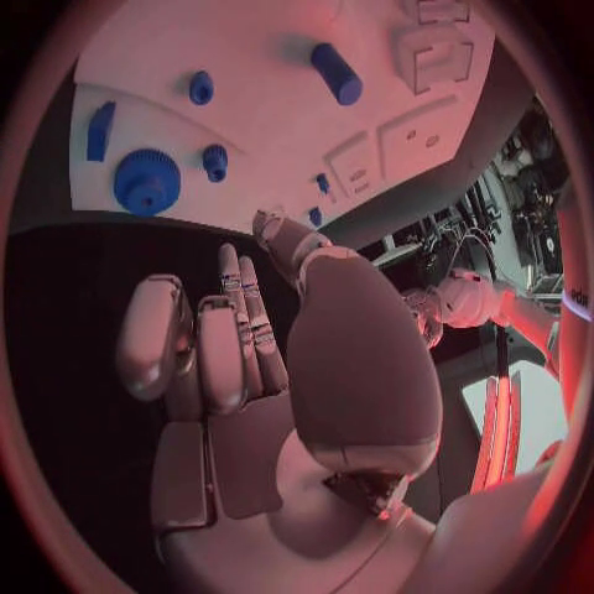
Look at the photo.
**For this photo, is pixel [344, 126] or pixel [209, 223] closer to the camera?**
pixel [344, 126]

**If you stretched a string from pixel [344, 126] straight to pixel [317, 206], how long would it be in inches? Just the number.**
5.4

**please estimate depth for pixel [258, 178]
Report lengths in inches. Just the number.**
6.4

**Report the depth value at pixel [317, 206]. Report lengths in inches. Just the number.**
10.2

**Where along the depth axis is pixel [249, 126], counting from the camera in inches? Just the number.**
4.0

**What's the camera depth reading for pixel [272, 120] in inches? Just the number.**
4.0

